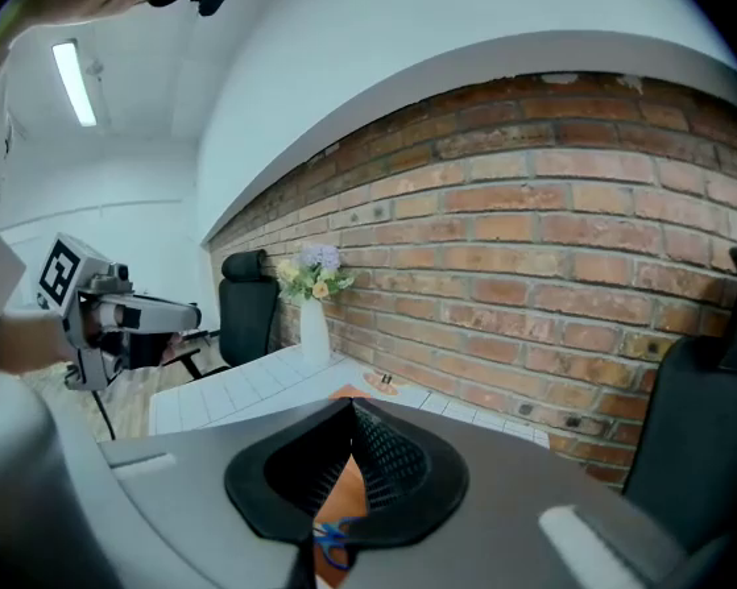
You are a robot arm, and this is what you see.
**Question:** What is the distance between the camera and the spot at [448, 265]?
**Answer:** 403 mm.

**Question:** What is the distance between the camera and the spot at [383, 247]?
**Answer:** 500 mm.

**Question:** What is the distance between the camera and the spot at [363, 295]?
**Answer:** 569 mm.

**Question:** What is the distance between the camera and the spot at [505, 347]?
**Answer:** 347 mm.

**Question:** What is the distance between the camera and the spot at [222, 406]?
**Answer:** 368 mm.

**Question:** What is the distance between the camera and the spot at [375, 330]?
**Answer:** 560 mm.

